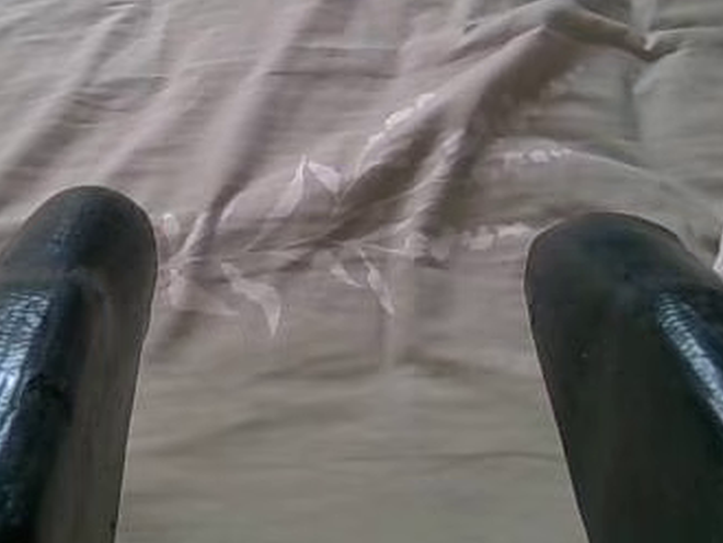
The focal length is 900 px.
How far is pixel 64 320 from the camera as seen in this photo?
0.07 m

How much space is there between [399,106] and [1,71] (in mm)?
264

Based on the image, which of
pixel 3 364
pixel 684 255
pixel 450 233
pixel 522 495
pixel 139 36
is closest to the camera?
pixel 3 364

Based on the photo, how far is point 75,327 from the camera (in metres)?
0.07

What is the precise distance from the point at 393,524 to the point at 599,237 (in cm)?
32.8

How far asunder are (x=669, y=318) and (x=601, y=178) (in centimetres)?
41.4

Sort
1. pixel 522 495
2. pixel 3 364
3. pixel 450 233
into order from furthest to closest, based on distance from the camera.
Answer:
pixel 450 233 > pixel 522 495 > pixel 3 364

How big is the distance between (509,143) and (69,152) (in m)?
0.26

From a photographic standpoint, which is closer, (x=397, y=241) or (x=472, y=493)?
(x=472, y=493)

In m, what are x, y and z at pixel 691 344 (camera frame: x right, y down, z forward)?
(0.025, 0.006, 0.072)

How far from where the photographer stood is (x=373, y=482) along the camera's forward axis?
413 millimetres

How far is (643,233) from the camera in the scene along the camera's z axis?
0.10 meters

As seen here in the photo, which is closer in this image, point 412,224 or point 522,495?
point 522,495

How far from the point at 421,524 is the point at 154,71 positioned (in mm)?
312

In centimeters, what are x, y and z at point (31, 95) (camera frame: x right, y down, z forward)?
(-21.0, -11.2, 54.1)

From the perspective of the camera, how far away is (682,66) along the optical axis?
0.51 metres

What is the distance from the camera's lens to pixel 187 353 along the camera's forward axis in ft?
1.48

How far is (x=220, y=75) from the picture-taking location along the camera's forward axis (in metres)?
0.53

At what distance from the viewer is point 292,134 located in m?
0.50

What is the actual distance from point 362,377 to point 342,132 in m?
0.14

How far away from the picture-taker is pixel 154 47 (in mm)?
548

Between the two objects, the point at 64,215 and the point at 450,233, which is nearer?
the point at 64,215

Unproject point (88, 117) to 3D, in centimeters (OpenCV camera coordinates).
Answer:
(-16.8, -9.5, 52.6)
